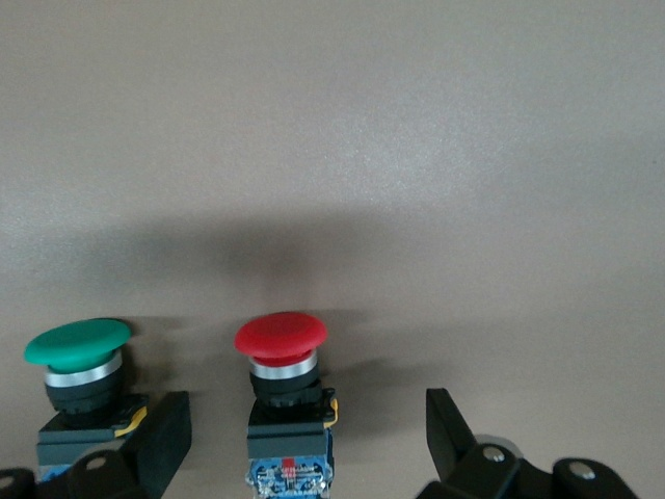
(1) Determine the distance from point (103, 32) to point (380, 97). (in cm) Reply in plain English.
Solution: I'd say 12.4 cm.
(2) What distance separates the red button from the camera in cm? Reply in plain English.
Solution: It's about 16.9 cm away.
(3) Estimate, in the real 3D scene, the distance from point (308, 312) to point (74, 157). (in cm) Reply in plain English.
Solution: ~12.7 cm
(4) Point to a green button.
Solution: (82, 381)
